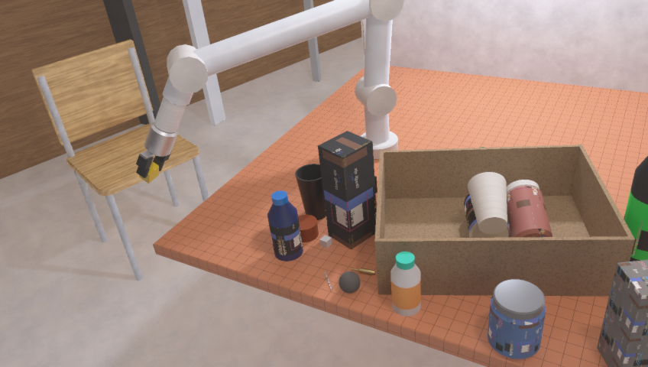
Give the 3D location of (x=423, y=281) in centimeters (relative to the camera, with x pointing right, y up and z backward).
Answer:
(17.0, -16.8, -96.2)

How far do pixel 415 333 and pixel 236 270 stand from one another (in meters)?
0.366

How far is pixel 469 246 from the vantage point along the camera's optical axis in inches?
35.83

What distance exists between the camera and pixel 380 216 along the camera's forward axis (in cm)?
98.1

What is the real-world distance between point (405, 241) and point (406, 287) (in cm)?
7.2

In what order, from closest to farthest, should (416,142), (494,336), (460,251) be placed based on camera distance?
(494,336) < (460,251) < (416,142)

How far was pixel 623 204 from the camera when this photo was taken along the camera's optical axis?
1.136m

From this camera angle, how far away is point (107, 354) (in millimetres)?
2047

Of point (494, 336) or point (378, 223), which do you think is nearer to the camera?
point (494, 336)

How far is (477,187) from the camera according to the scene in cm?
100.3

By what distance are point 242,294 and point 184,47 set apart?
131.3 cm

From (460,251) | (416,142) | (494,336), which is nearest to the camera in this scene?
(494,336)

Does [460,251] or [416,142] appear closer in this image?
[460,251]

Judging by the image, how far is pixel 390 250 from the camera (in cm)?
93.2

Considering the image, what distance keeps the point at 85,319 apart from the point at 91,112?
2.805ft

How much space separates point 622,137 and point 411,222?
609 mm

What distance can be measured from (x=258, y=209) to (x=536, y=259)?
1.960 ft

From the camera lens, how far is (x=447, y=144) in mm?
1408

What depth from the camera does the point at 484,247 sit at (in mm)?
908

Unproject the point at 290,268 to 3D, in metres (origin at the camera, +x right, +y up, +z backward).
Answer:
(-0.063, -0.162, -1.072)

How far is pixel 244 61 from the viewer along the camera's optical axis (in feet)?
3.806

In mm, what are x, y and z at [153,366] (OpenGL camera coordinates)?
(-597, -643, -1978)

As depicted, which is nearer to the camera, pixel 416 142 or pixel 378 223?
pixel 378 223
